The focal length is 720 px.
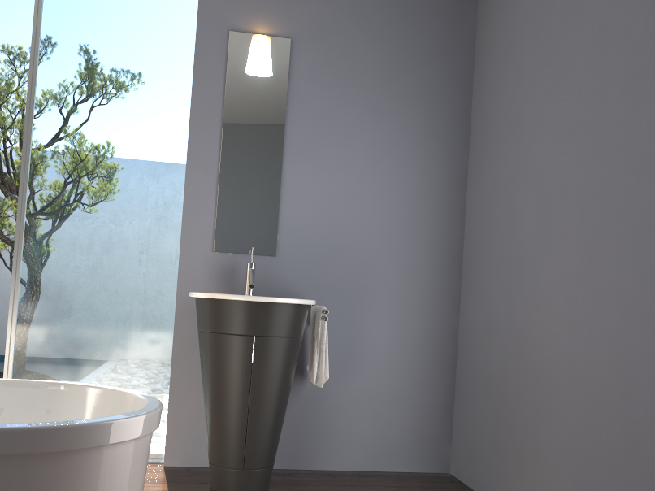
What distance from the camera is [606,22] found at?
294cm

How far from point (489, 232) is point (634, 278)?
1399mm

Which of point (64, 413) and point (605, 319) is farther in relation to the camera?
point (605, 319)

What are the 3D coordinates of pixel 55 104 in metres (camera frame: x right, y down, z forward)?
(-1.53, -0.79, 4.10)

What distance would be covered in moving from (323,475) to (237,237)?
1422 mm

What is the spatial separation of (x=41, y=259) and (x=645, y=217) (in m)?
3.10

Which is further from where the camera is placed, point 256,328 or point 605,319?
point 256,328

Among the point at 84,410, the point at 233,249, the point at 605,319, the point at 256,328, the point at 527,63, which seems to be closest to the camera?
the point at 84,410

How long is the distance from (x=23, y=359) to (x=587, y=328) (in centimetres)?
296

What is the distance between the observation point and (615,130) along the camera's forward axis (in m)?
2.80

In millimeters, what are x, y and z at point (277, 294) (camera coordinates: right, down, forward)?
(-287, 283, 4125)

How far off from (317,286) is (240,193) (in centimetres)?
69

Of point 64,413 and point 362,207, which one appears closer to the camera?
point 64,413

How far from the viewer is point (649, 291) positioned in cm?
249

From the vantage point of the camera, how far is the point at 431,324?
4.27 metres

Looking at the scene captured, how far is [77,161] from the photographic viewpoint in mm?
4096

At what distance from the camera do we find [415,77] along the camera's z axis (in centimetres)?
435

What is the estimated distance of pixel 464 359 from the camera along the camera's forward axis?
13.7 ft

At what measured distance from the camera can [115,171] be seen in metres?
4.13

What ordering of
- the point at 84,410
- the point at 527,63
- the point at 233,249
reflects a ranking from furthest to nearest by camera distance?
the point at 233,249, the point at 527,63, the point at 84,410

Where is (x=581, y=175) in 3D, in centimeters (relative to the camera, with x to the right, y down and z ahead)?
(107, -29, 303)

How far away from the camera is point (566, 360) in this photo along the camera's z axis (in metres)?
3.00

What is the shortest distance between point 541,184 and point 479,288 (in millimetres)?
851
